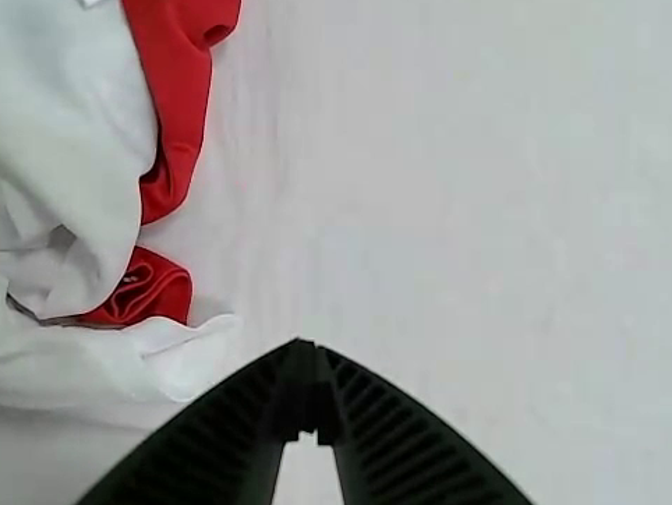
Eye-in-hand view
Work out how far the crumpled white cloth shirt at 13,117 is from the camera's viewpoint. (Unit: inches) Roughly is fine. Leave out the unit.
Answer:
9
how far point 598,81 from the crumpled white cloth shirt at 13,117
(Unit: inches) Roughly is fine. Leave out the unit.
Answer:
9
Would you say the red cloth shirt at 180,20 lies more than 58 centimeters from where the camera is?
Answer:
No.
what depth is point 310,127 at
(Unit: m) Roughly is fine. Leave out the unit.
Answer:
0.27
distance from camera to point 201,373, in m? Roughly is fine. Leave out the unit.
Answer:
0.26
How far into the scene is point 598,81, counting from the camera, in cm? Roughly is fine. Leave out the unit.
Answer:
25
